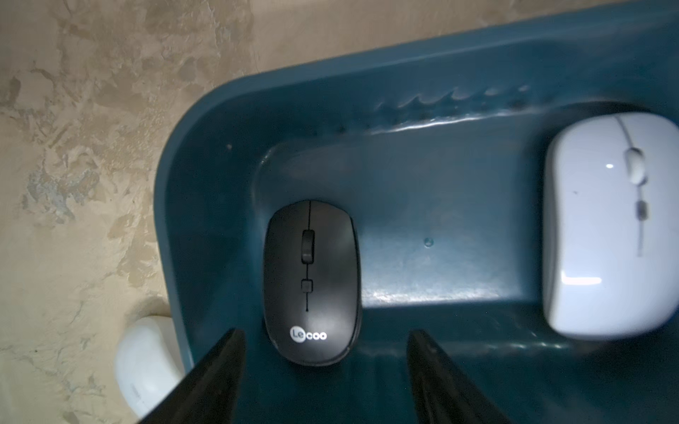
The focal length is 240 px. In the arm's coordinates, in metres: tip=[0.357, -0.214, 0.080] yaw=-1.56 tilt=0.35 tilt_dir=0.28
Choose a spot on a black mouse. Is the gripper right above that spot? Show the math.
Black mouse: at (312, 274)
Where the gripper would land: (333, 299)
Offset right in the image ≈ -0.012 m
Offset up in the image ≈ 0.012 m
Image right, in the arm's axes = (cos(yaw), sin(yaw)) = (cos(-1.56), sin(-1.56)) = (0.011, -1.000)
Image up, in the arm's axes = (-sin(yaw), cos(yaw)) = (1.000, 0.011)
Move = offset right · image right + offset up · image up = -0.012 · (0.011, -1.000) + 0.012 · (1.000, 0.011) = (0.012, 0.012) m
Target = tip + move = (0.357, -0.214) + (0.012, 0.012) = (0.369, -0.202) m
Distance to move = √(0.012² + 0.012²) = 0.017 m
Lined up (within 0.02 m)? 0.017 < 0.02, so yes
